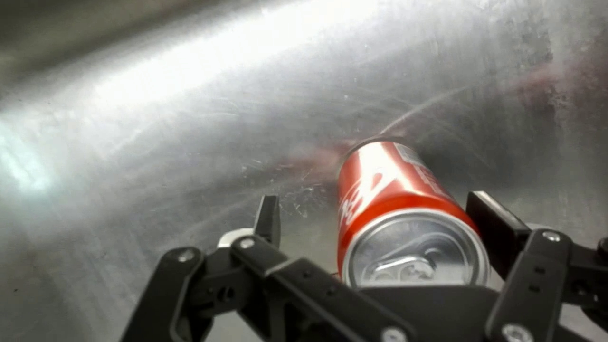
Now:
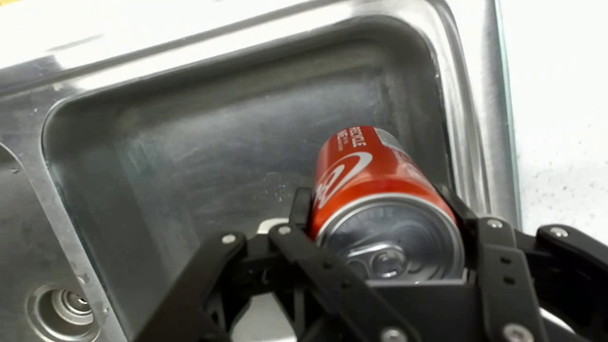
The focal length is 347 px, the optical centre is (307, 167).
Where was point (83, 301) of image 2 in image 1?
out of view
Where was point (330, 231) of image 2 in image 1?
moved
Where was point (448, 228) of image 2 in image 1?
moved
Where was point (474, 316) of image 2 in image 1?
on the gripper
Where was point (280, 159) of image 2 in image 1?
[300, 137]
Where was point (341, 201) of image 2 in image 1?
moved
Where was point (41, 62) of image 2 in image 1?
out of view
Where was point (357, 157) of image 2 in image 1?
moved
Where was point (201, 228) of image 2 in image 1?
hidden
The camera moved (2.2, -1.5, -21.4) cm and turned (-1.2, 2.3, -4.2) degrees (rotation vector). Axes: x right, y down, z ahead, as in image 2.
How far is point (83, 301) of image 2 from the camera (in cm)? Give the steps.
In image 1: out of view, so can't triangulate
Depth by eye ~ 55.6 cm
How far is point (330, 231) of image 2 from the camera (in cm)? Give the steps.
In image 1: it moved, so can't triangulate
Depth by eye ~ 13.3 cm
